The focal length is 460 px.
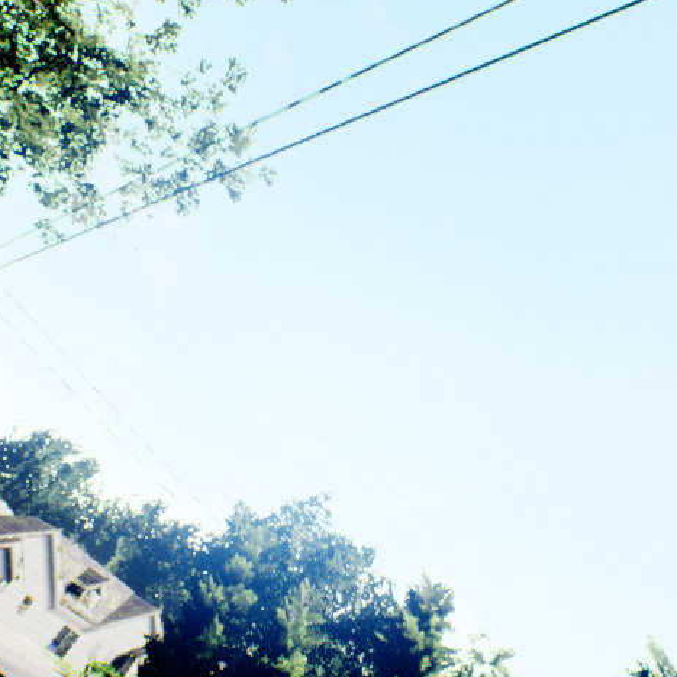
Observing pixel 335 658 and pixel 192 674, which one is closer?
pixel 192 674

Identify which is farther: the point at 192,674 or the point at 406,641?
the point at 192,674

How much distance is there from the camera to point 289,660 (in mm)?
15386

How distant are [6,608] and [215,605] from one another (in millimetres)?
31011

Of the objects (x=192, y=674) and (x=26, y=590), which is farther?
(x=26, y=590)

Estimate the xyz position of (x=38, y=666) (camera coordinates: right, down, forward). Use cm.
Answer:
(-2023, 2207, 2820)

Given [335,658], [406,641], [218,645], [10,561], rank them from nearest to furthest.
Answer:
[406,641]
[218,645]
[335,658]
[10,561]

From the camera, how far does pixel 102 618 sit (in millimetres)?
42008

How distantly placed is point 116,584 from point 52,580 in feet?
33.7

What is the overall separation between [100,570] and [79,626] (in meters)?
6.79

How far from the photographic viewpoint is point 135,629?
144ft

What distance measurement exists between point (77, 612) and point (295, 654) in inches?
1430

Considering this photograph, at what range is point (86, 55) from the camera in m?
14.9

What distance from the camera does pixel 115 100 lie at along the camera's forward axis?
1597 cm

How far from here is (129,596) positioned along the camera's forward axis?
48.0 metres

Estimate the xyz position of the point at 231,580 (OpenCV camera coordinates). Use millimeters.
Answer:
(-4598, 10295, 18488)

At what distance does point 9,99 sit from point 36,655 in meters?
37.0

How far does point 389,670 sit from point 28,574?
38543 mm

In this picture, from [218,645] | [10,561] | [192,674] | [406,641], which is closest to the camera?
[406,641]

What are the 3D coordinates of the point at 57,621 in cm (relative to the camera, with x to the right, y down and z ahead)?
(-2551, 2563, 3837)

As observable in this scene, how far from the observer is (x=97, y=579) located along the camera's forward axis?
42.0m

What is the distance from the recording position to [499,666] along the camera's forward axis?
113 feet

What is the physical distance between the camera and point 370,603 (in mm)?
19727
